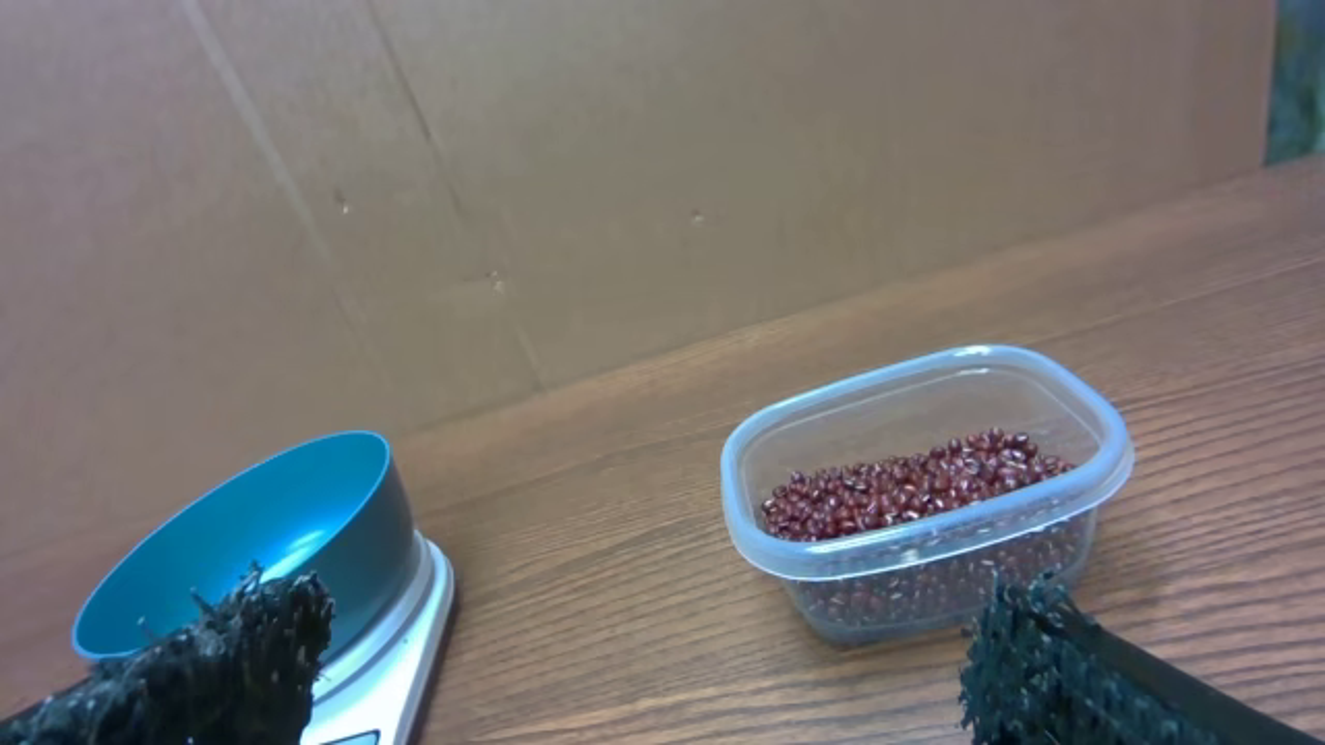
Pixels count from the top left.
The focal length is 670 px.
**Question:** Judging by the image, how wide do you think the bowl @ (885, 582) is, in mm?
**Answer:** To fit around the bowl @ (885, 582), the fingers should spread 150 mm.

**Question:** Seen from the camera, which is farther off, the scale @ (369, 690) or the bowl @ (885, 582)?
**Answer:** Of the pair the scale @ (369, 690) and the bowl @ (885, 582), the one farther out is the scale.

